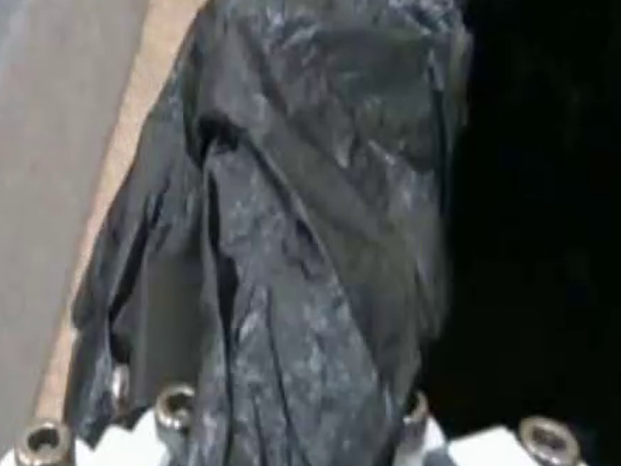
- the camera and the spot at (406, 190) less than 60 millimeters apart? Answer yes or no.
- no
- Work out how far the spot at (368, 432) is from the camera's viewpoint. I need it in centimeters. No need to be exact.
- Maybe 9 centimeters.
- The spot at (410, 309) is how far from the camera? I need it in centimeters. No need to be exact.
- Its depth is about 10 centimeters.
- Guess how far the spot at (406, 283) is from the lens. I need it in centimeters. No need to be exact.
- That's 10 centimeters.
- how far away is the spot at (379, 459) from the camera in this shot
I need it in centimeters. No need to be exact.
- Around 9 centimeters.
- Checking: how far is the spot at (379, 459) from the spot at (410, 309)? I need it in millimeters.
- Straight line: 17 millimeters.
